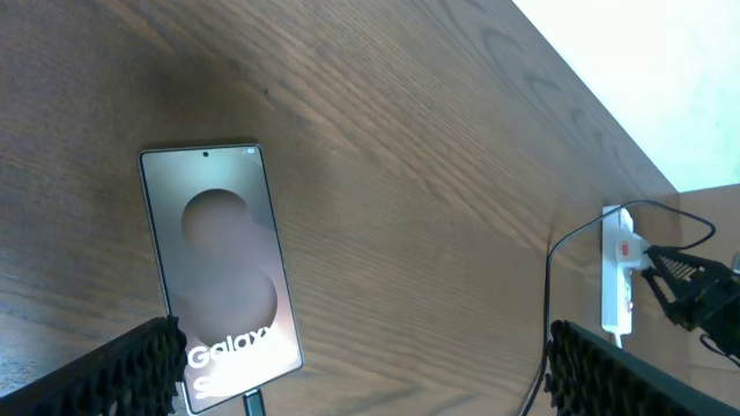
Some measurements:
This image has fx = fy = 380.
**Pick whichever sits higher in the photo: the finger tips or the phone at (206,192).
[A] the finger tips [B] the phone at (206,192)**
B

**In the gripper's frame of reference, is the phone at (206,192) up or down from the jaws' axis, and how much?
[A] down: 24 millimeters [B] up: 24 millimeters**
A

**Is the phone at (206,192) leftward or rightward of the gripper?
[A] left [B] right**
A

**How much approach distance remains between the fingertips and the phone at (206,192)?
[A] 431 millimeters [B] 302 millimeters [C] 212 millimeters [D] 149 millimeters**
D

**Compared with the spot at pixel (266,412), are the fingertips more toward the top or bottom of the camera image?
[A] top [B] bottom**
A

